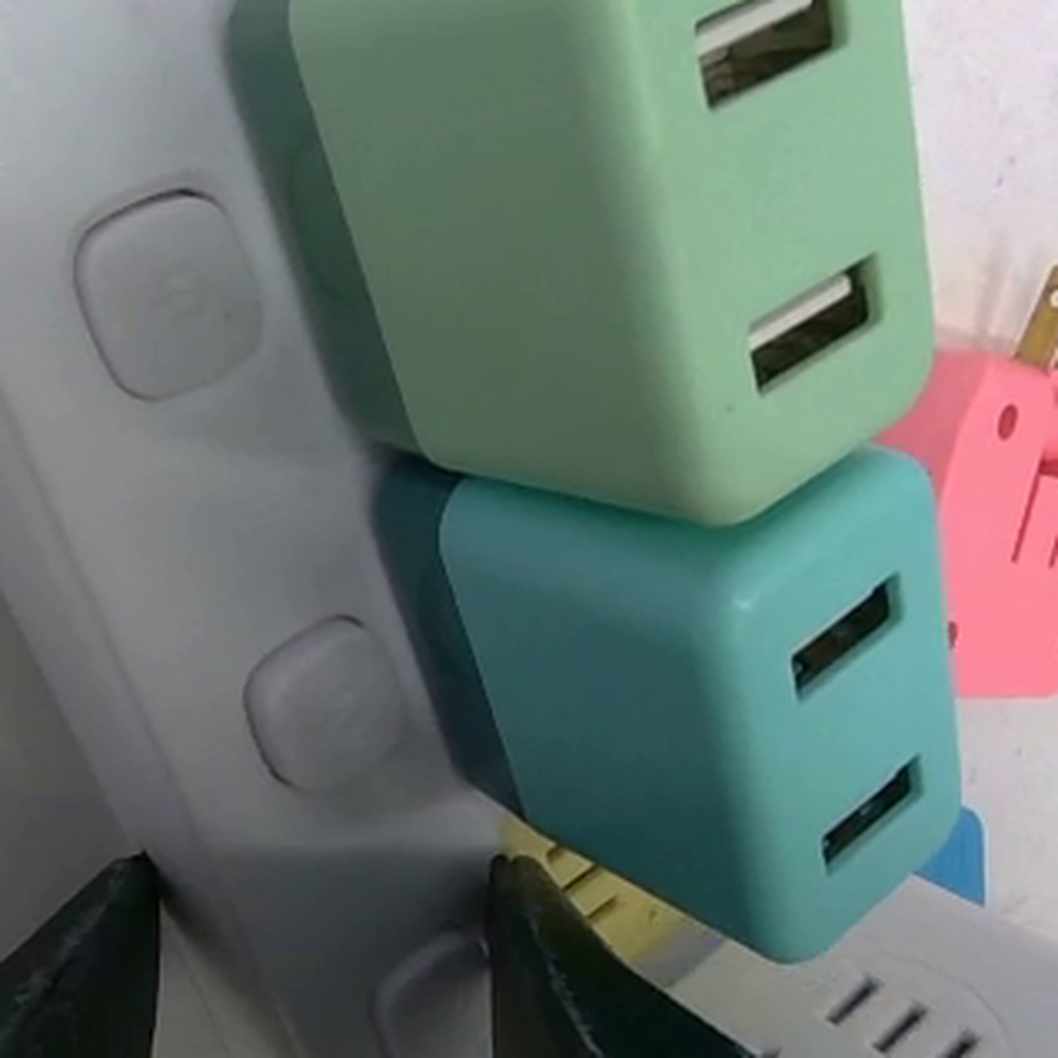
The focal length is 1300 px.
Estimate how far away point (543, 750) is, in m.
0.116
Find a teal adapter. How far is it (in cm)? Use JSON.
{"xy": [710, 693], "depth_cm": 9.2}
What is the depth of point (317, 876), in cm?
13.3
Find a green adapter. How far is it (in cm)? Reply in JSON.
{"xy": [643, 177], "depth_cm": 7.7}
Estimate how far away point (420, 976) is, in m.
0.144
